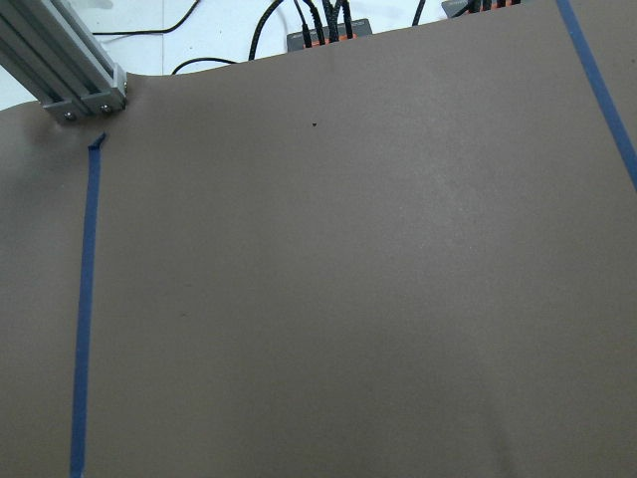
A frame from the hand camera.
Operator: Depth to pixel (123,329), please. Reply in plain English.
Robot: Pixel (123,329) lies at roughly 32.5 cm from the camera.
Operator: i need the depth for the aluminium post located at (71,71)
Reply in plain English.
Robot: Judging by eye, the aluminium post located at (71,71) is 35.0 cm from the camera.
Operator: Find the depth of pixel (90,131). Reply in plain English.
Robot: Pixel (90,131) is at a depth of 39.5 cm.
